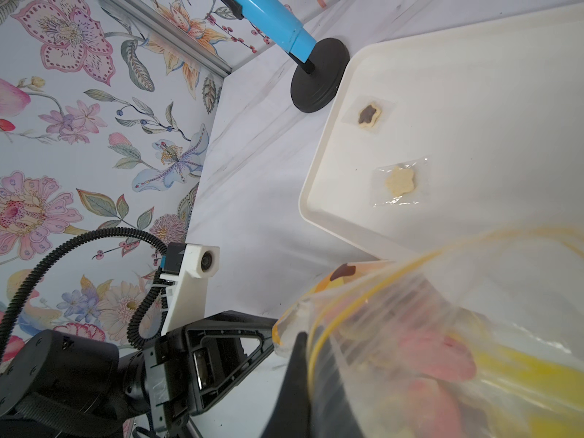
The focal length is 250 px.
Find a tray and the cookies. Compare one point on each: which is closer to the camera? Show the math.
Tray: pixel (496, 113), depth ≈ 21.5 cm
Cookies: pixel (401, 182), depth ≈ 26.0 cm
Comparison: 21.5 < 26.0
Closer: tray
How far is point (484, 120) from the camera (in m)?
0.220
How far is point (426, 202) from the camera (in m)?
0.238
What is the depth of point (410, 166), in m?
0.258
